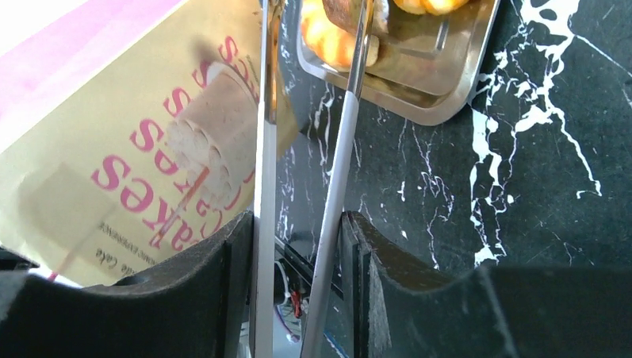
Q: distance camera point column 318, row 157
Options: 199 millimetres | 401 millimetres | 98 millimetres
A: 401 millimetres
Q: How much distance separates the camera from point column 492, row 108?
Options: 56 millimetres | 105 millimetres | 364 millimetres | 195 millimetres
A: 195 millimetres
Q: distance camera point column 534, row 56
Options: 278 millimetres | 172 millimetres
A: 172 millimetres
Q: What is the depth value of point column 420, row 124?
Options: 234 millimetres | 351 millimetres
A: 234 millimetres
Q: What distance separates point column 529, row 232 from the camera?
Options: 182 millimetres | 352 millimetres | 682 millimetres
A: 182 millimetres
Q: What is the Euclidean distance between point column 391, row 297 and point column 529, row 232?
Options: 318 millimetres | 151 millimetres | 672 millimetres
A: 151 millimetres
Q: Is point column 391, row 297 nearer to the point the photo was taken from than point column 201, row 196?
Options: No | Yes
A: Yes
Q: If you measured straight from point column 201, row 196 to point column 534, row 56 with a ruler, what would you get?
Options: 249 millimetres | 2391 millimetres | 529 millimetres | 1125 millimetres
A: 249 millimetres
